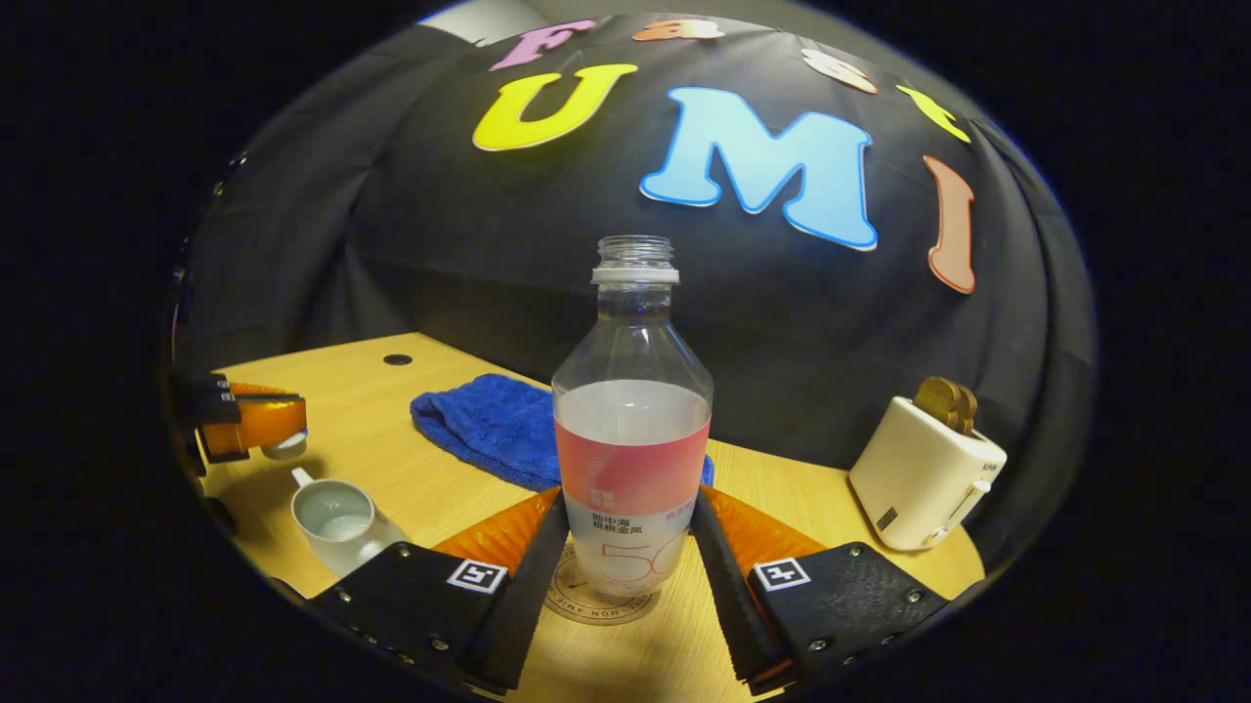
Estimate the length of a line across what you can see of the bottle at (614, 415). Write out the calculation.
Real size ~ 5.3 cm
Opposite edges: (554, 415), (710, 415)
Size in pixels = 710 - 554 = 156 px
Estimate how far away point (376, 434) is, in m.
0.275
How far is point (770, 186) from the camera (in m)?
0.344
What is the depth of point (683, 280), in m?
0.415
